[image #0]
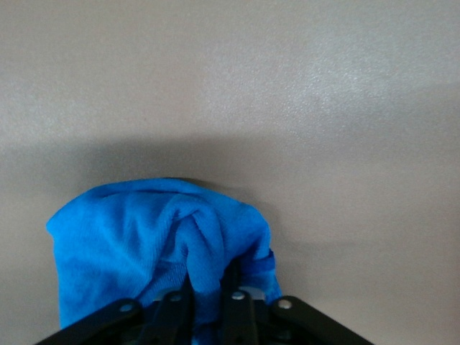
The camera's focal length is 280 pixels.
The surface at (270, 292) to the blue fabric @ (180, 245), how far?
5.1 cm

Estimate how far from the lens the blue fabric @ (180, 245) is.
12.6 cm

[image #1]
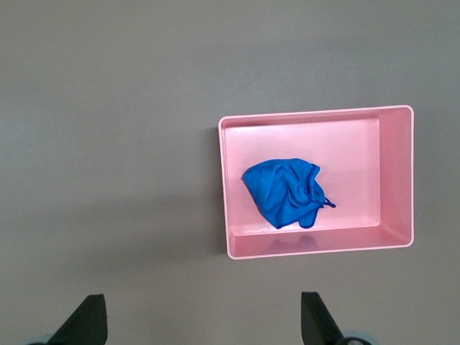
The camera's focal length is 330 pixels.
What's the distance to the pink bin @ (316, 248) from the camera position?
59.1 cm

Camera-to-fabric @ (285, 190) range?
61.7 cm

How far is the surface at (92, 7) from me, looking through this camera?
60.8 cm

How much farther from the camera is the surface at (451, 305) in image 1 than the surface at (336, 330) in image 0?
59.4 cm

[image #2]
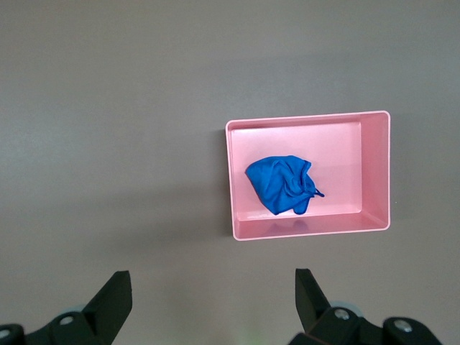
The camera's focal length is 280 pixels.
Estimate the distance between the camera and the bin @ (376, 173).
59.5 cm

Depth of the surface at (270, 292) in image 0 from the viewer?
13.6 cm

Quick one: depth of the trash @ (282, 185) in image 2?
61.7 cm

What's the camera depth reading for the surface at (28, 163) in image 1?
63.9 cm

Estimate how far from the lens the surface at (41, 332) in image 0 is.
16.8 cm

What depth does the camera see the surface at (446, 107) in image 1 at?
64.0 cm

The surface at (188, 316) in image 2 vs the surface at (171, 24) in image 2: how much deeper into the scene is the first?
9.4 cm

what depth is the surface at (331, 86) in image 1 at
63.2 cm

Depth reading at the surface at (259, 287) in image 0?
13.4 cm

